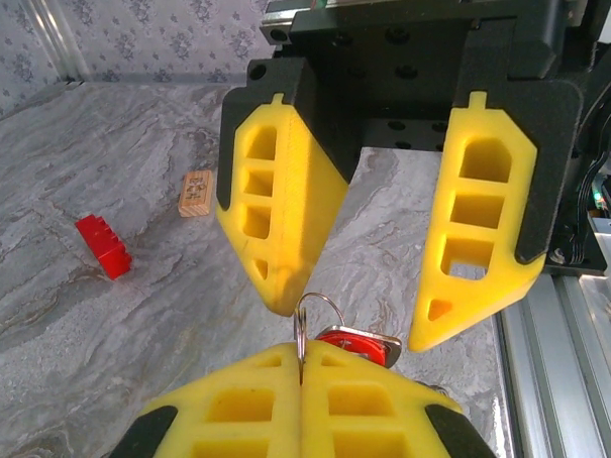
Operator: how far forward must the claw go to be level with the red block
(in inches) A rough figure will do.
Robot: 9 inches.
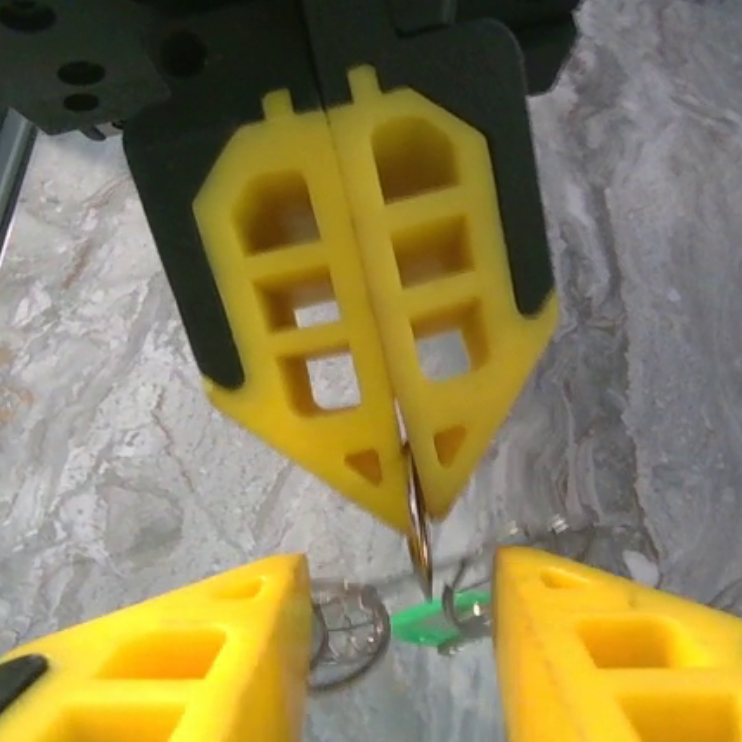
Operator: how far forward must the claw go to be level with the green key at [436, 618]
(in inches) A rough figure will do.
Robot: 5 inches.
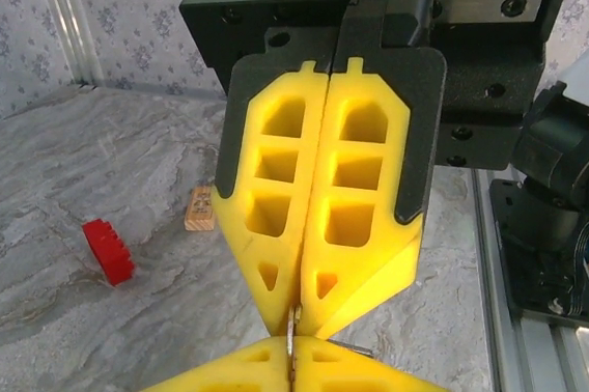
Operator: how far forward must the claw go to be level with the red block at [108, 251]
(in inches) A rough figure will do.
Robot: 9 inches.
